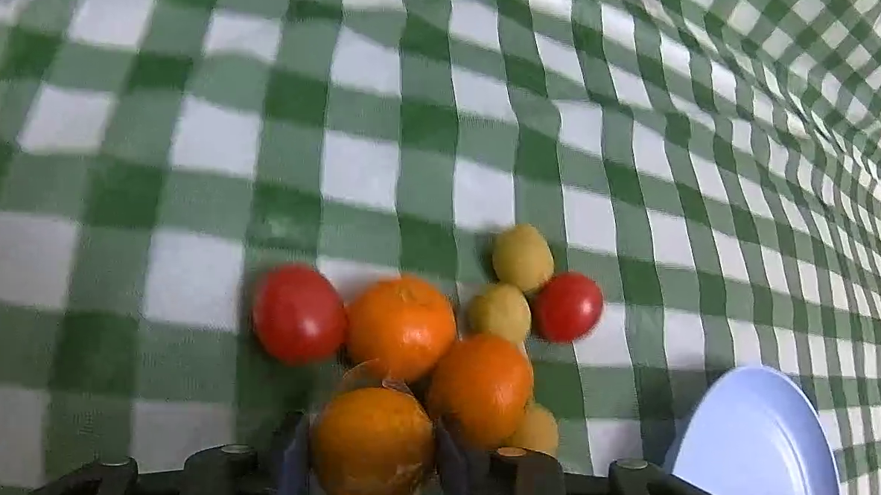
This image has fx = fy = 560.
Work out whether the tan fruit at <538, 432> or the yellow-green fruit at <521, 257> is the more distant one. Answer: The yellow-green fruit
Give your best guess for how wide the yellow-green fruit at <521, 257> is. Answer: 2.6 cm
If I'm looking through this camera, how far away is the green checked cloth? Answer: 24.7 cm
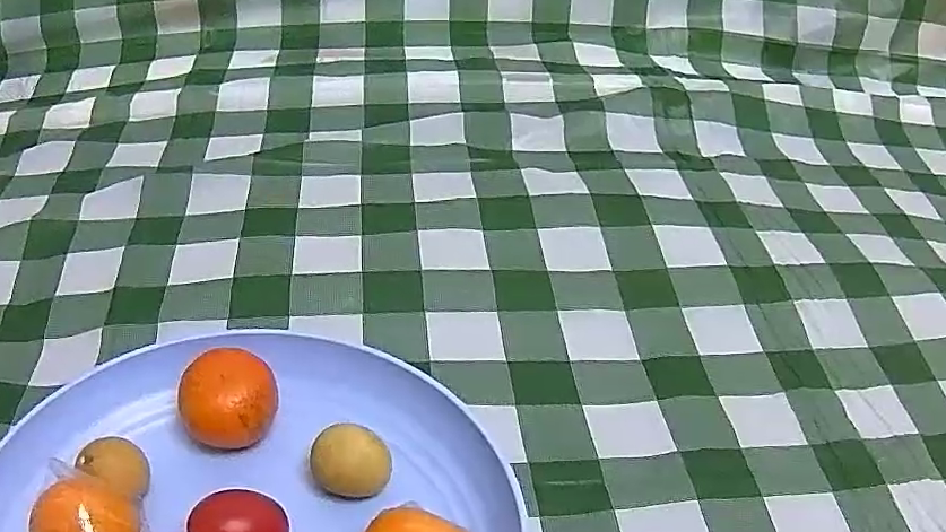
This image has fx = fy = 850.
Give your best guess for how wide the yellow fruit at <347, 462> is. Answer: 2.9 cm
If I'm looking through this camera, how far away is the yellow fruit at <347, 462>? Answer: 29.2 cm
